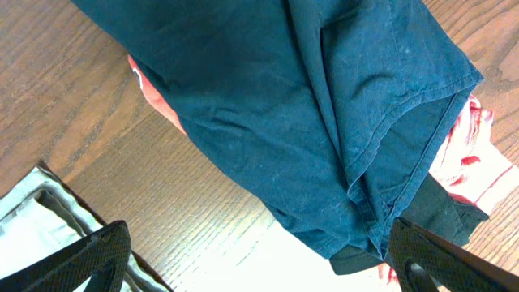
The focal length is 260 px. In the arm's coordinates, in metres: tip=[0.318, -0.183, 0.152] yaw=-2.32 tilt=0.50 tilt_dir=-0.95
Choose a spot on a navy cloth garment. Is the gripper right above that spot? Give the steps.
Navy cloth garment: pixel (316, 88)
Spot straight below the gripper: (239, 190)
Offset right in the image ≈ 0.060 m
Offset up in the image ≈ 0.088 m
Image right, in the arm's axes = (cos(yaw), sin(yaw)) = (cos(-2.32), sin(-2.32)) = (-0.681, -0.732)
Image up, in the arm's axes = (-sin(yaw), cos(yaw)) = (0.732, -0.681)
Move = offset right * image right + offset up * image up = 0.060 * (-0.681, -0.732) + 0.088 * (0.732, -0.681) = (0.024, -0.104) m
Goal = tip + move = (0.318, -0.183) + (0.024, -0.104) = (0.342, -0.287) m
Length of the move = sqrt(0.024^2 + (-0.104)^2) = 0.107 m
Lined up (within 0.02 m)? 0.107 >= 0.02, so no
